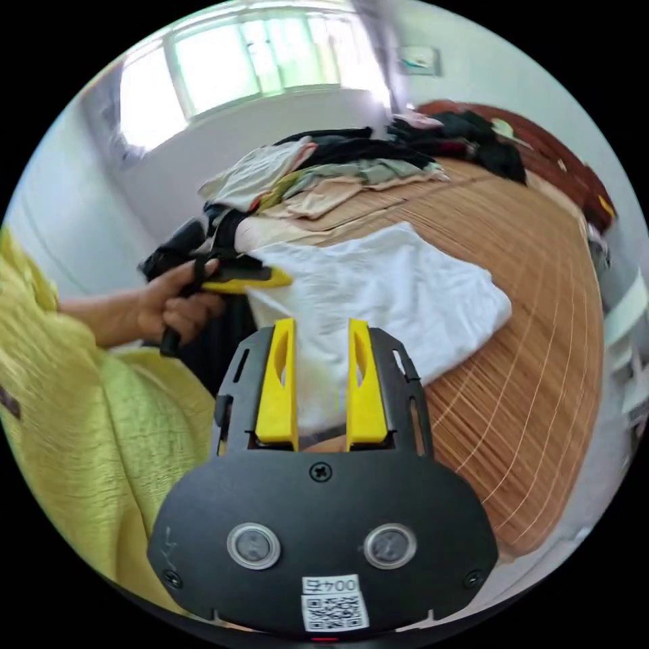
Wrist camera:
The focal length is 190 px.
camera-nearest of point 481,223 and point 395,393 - Point 395,393.
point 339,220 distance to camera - 57.0 centimeters.
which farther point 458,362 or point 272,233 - Point 272,233.
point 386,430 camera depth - 6.1 centimeters.
